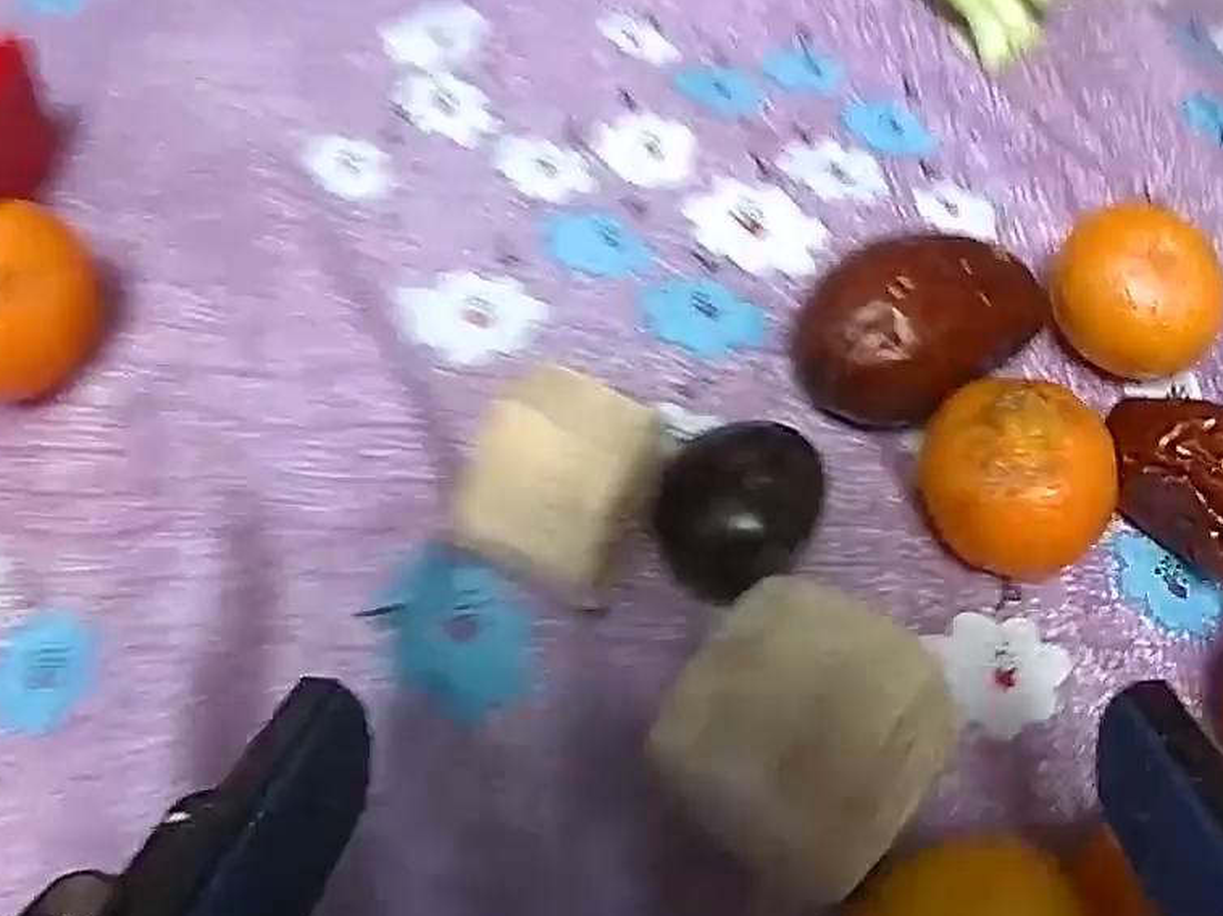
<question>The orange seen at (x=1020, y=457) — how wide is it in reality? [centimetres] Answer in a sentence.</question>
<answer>Measured across, the orange seen at (x=1020, y=457) comes to 3.2 cm.</answer>
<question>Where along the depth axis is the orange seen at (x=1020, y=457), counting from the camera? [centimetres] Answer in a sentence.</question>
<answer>From the lens, the orange seen at (x=1020, y=457) is about 14.8 cm away.</answer>
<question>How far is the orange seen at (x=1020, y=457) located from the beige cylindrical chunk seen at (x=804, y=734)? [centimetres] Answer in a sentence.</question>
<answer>Measured in 3D, the distance from the orange seen at (x=1020, y=457) to the beige cylindrical chunk seen at (x=804, y=734) is 5.7 cm.</answer>
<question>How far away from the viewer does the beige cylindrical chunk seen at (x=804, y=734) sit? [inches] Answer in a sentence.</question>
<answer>Along the camera's viewing axis, the beige cylindrical chunk seen at (x=804, y=734) is 4.6 in out.</answer>
